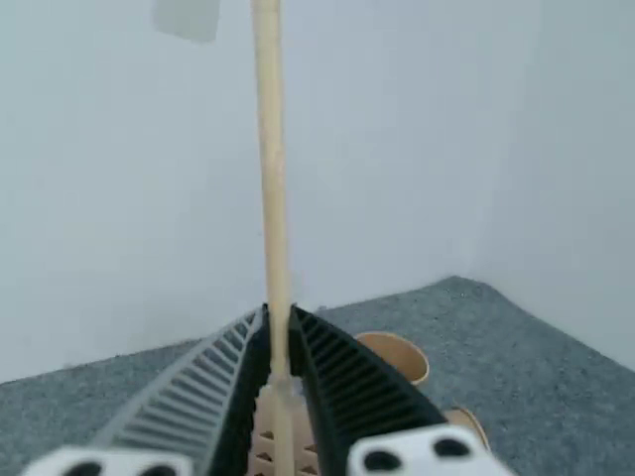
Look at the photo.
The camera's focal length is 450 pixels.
[INFO] pixel (244, 278) z distance from camera: 57.2 cm
[INFO] sensor-to-pixel (437, 238) distance: 73.2 cm
[INFO] camera proximity pixel (78, 157) vs pixel (570, 384): Pixel (78, 157)
